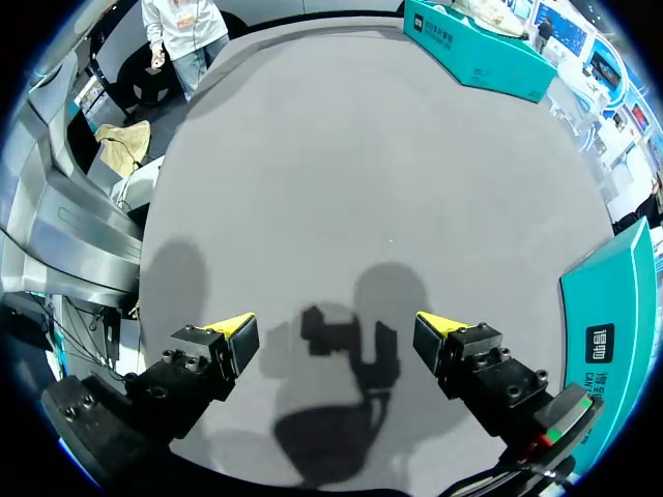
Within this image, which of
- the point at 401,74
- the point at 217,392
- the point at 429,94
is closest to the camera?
the point at 217,392

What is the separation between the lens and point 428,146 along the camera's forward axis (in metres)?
0.266

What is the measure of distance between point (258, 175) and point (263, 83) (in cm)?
25.7

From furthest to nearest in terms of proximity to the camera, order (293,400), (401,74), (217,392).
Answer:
(401,74)
(293,400)
(217,392)

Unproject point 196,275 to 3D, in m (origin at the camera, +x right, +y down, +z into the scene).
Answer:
(-0.172, 0.046, 0.228)

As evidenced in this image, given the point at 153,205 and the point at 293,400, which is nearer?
the point at 293,400

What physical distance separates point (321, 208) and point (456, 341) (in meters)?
0.203

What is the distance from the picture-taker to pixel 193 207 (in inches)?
10.28

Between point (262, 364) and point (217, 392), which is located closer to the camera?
point (217, 392)

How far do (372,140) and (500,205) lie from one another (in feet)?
0.647

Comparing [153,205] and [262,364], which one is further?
[153,205]

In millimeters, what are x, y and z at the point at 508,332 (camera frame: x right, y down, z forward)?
(199, 109, 178)

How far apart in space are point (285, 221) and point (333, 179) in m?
0.075

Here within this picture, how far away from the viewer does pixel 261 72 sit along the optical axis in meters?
0.373

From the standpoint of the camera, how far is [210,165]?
0.284 m

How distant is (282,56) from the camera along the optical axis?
0.399m

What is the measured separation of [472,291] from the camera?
0.200 meters

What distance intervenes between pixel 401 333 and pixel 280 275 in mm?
137

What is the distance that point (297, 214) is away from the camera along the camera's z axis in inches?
9.62

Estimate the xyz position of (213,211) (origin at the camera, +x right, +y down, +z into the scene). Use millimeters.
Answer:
(-160, -35, 255)

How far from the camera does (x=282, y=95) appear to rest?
0.327m

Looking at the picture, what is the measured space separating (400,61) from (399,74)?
7.2 centimetres

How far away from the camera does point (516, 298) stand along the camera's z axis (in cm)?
19.0
